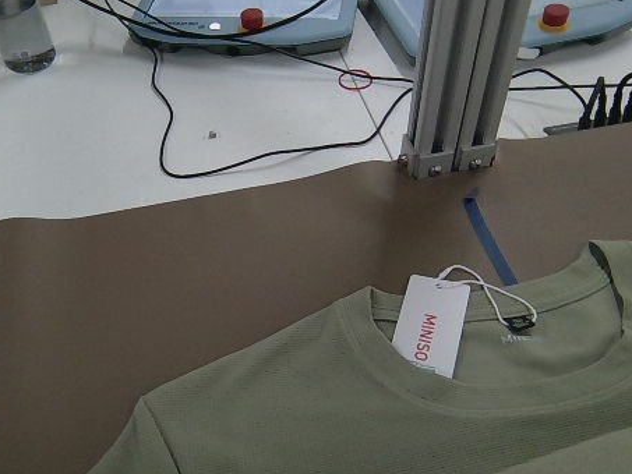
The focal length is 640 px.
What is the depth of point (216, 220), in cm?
50.1
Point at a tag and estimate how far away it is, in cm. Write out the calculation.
Location: (435, 304)
Opposite edges: (400, 318), (461, 331)
Span in the image = sqrt((461 - 400)^2 + (331 - 318)^2) = 62 px
True span: about 4.0 cm
Depth = focal length * true span / span in the image = 640 * 4.0 / 62 = 41.3 cm
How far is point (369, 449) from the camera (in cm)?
37.3
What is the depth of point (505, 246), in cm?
46.4
